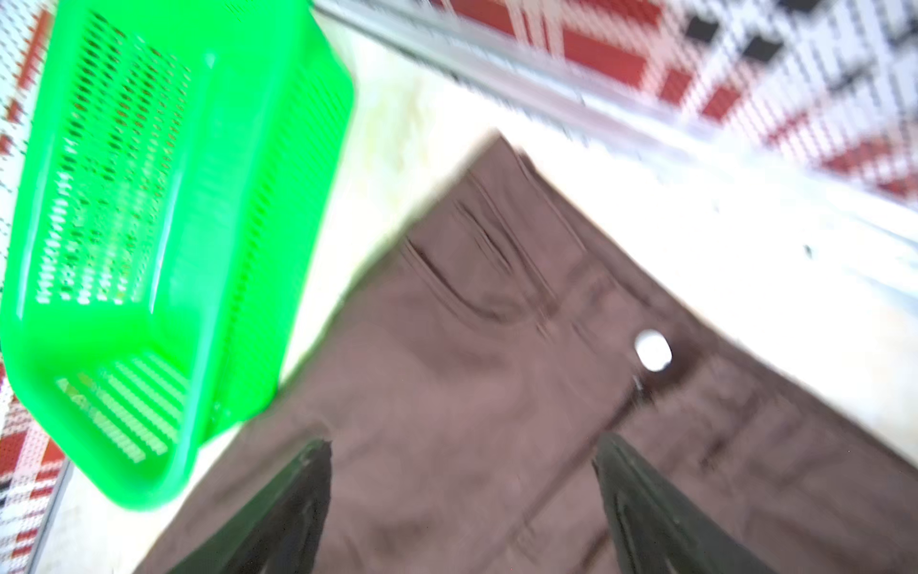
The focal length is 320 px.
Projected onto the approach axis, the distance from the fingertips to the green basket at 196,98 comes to 32.0 centimetres.
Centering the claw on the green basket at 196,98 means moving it 28.4 centimetres to the left and 9.9 centimetres up.
